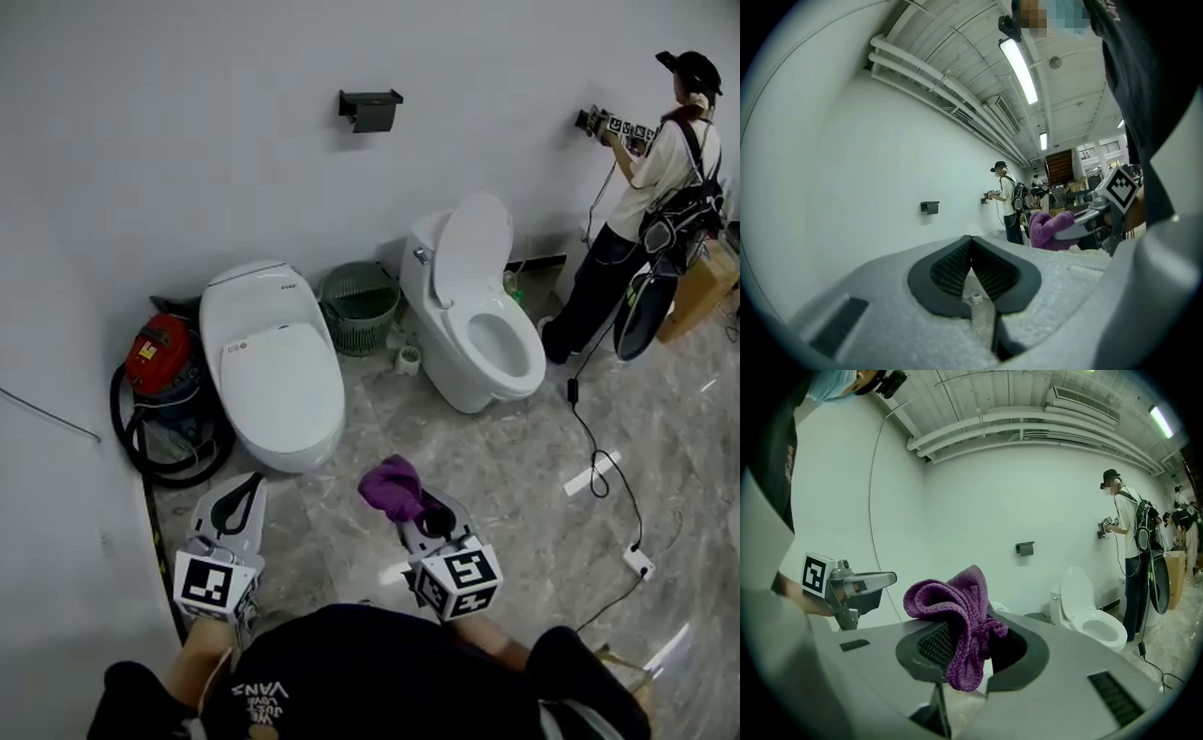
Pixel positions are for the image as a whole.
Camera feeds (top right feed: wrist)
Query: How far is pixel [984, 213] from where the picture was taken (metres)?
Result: I'd estimate 1.968 m.
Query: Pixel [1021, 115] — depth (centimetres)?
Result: Somewhere near 225.1 cm.
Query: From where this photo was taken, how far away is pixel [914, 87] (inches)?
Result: Approximately 49.0 in.
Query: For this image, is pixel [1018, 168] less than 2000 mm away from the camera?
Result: nope
